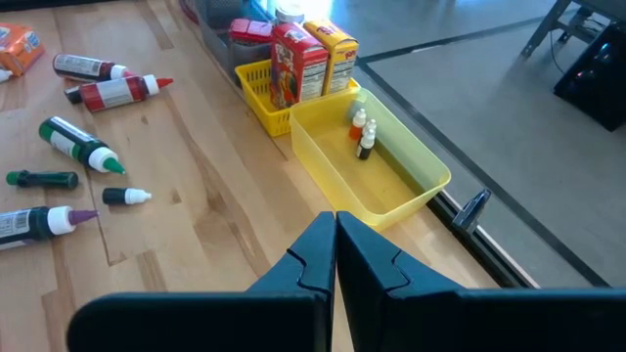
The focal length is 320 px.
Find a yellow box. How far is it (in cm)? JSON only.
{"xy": [332, 42], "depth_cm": 39.3}
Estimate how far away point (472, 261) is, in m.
0.37
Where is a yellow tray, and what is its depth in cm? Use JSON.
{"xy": [377, 170], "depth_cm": 43.7}
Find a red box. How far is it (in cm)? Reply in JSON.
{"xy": [295, 59], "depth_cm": 39.0}
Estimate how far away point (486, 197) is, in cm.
38.1
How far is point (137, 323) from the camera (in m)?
0.03
